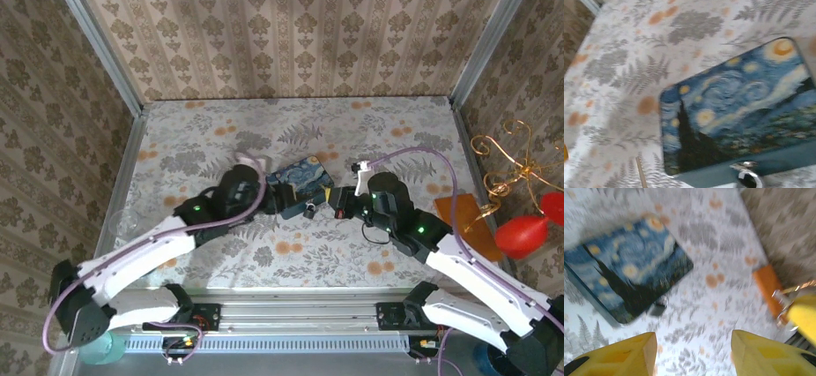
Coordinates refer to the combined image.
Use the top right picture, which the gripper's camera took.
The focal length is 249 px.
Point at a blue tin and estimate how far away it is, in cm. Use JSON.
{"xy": [747, 106], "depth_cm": 26.2}
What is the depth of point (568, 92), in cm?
66.2
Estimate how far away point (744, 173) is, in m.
0.271
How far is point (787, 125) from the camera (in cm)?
23.0
